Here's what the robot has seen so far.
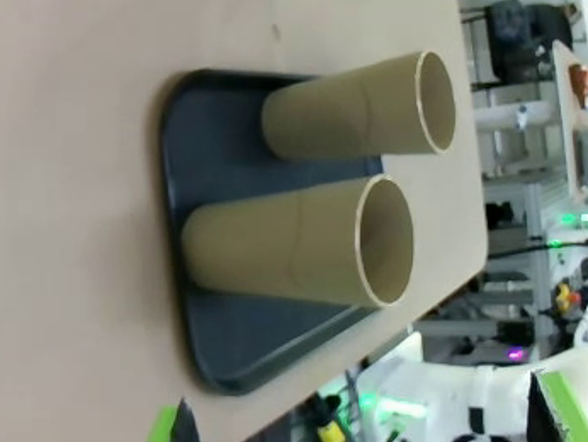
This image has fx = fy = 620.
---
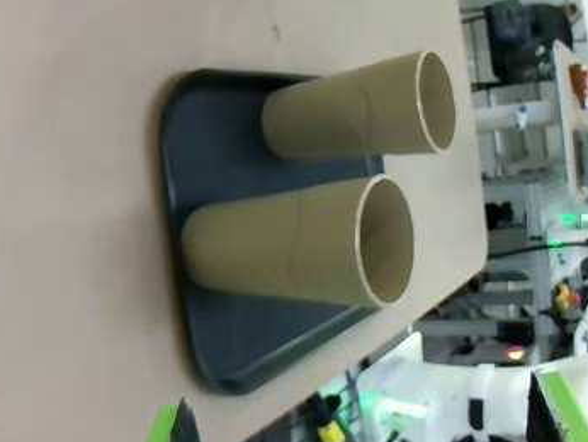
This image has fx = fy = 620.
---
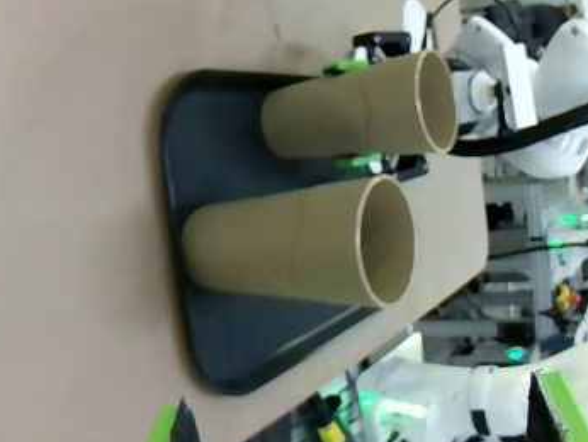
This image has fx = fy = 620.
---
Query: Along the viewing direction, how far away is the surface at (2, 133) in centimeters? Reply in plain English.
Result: Its depth is about 34.1 cm.
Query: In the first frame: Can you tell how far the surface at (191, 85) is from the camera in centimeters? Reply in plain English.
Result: Somewhere near 46.6 cm.
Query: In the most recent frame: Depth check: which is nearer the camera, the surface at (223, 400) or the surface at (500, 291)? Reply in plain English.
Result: The surface at (223, 400) is nearer.
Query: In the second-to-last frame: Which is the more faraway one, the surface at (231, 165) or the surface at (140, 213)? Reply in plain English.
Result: That would be the surface at (231, 165).
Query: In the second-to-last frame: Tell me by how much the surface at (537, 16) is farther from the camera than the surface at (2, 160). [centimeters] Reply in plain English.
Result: Looks like 253.0 cm.
